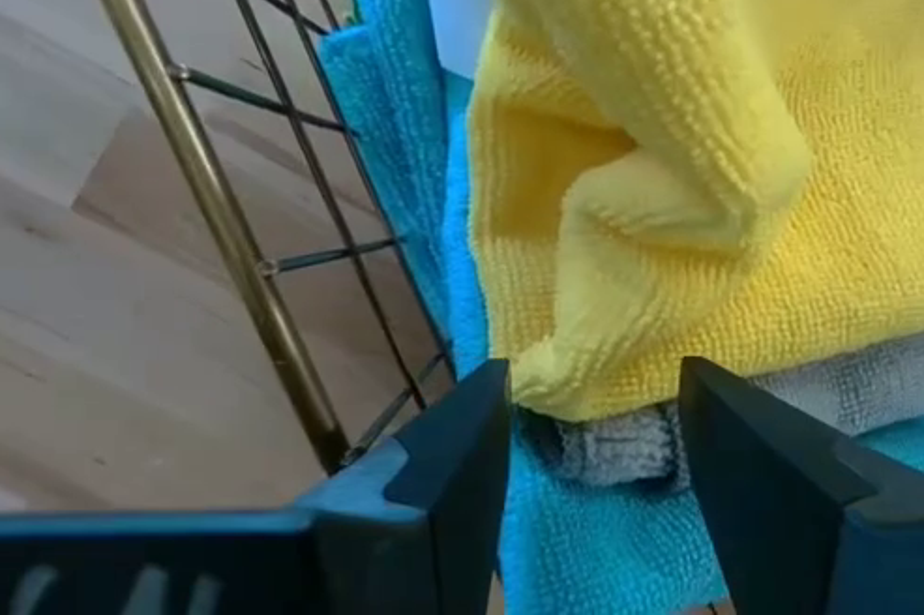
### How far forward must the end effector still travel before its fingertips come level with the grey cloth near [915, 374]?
0.035 m.

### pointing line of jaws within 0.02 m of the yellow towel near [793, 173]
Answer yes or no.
No.

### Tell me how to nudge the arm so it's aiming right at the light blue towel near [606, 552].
0.003 m to the right / 0.038 m down.

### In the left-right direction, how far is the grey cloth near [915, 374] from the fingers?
0.082 m to the right.

